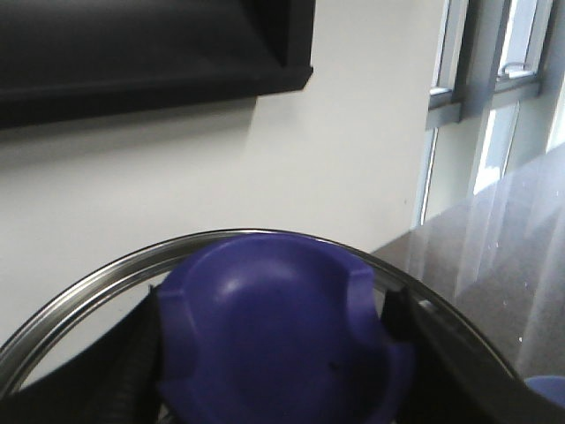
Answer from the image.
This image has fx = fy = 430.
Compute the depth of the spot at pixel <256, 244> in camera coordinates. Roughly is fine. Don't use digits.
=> Twelve centimetres
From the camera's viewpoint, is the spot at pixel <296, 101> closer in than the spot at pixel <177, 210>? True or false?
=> False
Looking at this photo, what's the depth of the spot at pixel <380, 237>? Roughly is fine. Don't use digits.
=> Seventy-six centimetres
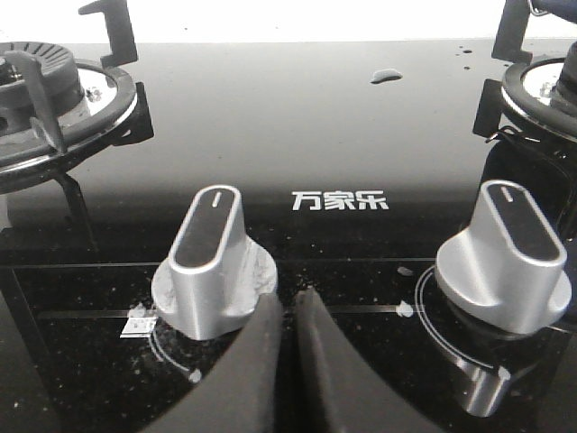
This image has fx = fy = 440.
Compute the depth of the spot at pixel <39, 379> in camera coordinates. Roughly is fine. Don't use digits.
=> Fourteen centimetres
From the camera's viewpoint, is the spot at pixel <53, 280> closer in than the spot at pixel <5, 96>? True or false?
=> True
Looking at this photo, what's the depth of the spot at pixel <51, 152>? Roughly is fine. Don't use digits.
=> Twenty-six centimetres
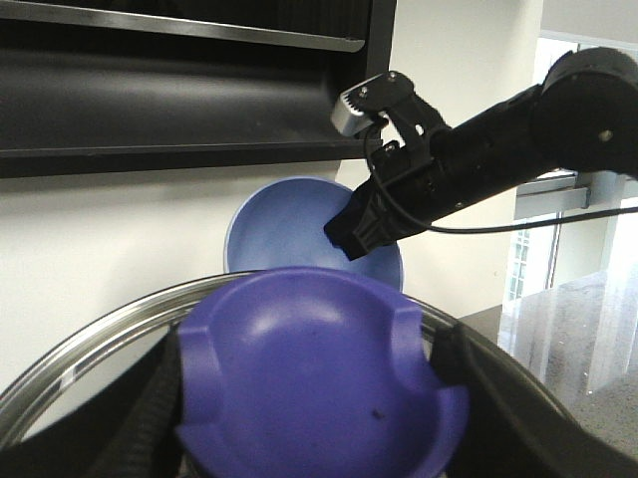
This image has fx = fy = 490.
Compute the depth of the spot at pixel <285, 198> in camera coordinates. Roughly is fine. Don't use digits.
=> Forty centimetres
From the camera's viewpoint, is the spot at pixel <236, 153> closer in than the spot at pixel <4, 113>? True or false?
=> False
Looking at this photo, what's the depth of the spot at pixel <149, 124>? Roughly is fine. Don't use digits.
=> Forty-six centimetres
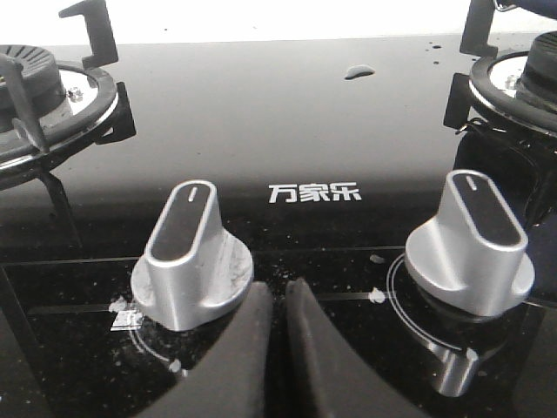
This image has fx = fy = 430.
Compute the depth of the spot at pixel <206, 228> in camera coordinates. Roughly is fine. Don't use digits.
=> Fourteen centimetres
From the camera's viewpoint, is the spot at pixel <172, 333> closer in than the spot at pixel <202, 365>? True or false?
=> False
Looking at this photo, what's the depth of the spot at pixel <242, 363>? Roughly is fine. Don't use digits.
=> Seven centimetres
